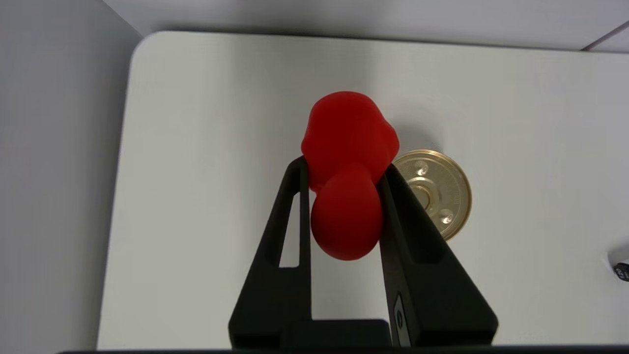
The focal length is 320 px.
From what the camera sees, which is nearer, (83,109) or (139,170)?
(83,109)

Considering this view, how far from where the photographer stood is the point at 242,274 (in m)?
0.25

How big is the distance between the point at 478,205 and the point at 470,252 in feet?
0.12

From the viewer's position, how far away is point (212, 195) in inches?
10.26

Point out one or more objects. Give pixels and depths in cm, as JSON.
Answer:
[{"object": "gold-lidded can", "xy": [434, 192], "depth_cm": 22.0}, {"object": "duck", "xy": [348, 175], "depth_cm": 9.5}]

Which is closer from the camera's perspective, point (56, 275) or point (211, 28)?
point (56, 275)

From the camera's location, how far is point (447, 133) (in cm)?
25.8

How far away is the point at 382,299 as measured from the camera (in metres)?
0.25

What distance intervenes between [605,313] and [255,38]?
35.6 cm

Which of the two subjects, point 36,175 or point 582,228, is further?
point 582,228

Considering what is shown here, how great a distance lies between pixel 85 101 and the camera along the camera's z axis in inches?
9.24

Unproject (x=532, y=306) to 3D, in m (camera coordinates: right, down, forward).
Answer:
(0.166, 0.097, 0.244)

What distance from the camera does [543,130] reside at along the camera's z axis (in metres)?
0.26

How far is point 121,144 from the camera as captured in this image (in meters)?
0.27

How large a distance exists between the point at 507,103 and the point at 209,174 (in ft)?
0.83

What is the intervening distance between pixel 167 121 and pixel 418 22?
0.725 ft

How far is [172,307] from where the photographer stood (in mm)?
253

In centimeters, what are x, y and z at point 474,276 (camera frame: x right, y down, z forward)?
(12.2, 7.4, 24.8)
